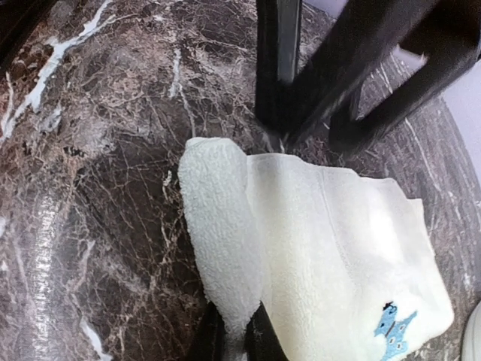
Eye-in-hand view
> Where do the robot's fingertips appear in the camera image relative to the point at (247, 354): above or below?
In the camera image, the robot's fingertips are above the point at (247, 354).
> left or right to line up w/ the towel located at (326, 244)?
Pretty sure it's right.
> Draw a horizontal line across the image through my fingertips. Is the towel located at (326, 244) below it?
No.
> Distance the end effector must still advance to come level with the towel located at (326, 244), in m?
Roughly 0.037 m ahead of the tips.
